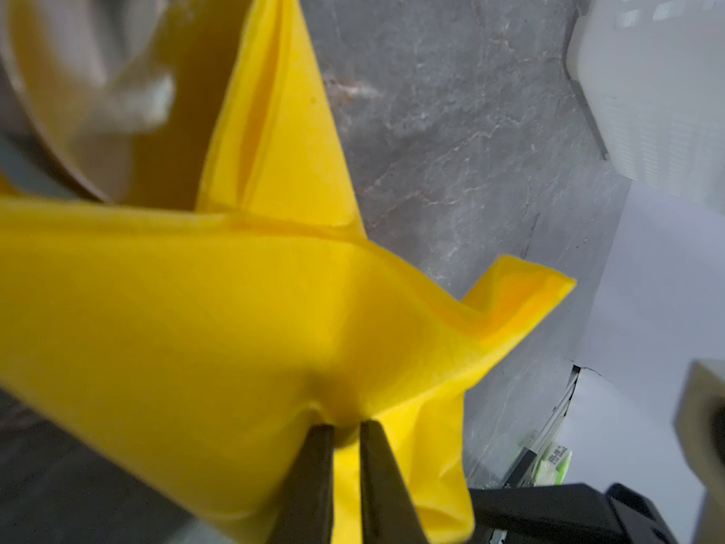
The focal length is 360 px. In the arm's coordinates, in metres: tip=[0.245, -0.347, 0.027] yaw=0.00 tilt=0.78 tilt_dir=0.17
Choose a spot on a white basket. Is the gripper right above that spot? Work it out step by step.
White basket: pixel (702, 54)
Spot straight below the gripper: (303, 419)
Gap right in the image ≈ 0.148 m
Gap up in the image ≈ 0.097 m
Image right, in the arm's axes = (cos(yaw), sin(yaw)) = (cos(0.00), sin(0.00)) = (1.000, 0.000)
Image up, in the arm's axes = (-sin(yaw), cos(yaw)) = (0.000, 1.000)
Move = gap right · image right + gap up · image up = 0.148 · (1.000, 0.000) + 0.097 · (0.000, 1.000) = (0.148, 0.097) m
Goal = tip + move = (0.245, -0.347) + (0.148, 0.097) = (0.393, -0.250) m
Distance to move = √(0.148² + 0.097²) = 0.177 m
Lined up (within 0.02 m)? 0.177 ≥ 0.02, so no
